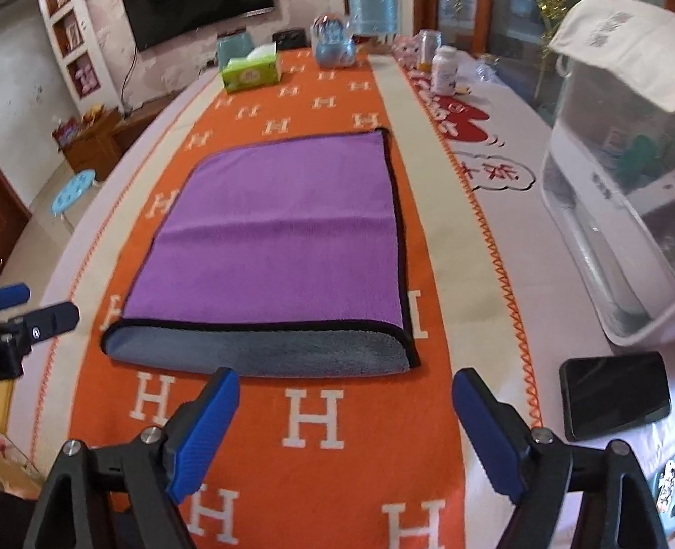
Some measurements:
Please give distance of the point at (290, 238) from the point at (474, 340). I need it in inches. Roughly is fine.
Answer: about 8 inches
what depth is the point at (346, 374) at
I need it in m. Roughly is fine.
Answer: about 0.22 metres
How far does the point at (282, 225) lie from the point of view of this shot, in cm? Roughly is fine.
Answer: about 32 centimetres
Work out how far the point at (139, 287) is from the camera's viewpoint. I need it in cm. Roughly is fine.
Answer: about 29 centimetres
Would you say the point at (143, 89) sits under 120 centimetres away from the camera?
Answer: no
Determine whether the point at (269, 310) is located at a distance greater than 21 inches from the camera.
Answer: no
